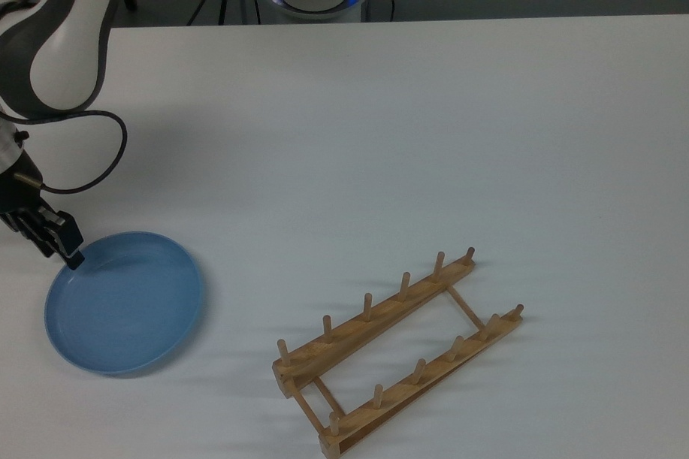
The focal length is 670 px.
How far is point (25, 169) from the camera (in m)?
0.743
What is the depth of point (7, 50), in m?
0.596
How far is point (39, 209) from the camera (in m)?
0.773
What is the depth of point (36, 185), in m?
0.763
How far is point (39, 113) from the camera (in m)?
0.635
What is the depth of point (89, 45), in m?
0.630
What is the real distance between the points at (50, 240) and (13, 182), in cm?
9.8
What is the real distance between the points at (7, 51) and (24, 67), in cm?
1.9
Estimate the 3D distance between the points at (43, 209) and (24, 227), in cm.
7.0
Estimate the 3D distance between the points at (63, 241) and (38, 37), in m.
0.266
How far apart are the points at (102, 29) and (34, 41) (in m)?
0.066
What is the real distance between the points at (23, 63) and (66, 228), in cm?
23.2
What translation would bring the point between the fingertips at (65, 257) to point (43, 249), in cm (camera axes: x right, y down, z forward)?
-2.5, -1.1, -0.7
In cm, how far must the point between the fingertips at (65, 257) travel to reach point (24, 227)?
6.7
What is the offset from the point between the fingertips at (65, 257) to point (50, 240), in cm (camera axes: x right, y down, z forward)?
1.2, -2.0, -6.7
